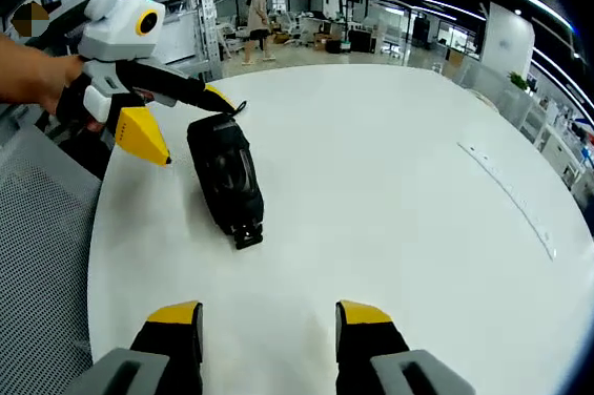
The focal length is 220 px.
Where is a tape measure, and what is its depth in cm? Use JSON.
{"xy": [227, 177], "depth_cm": 16.0}
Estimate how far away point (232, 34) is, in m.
3.67
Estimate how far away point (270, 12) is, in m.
3.75
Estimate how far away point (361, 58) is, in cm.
345.7
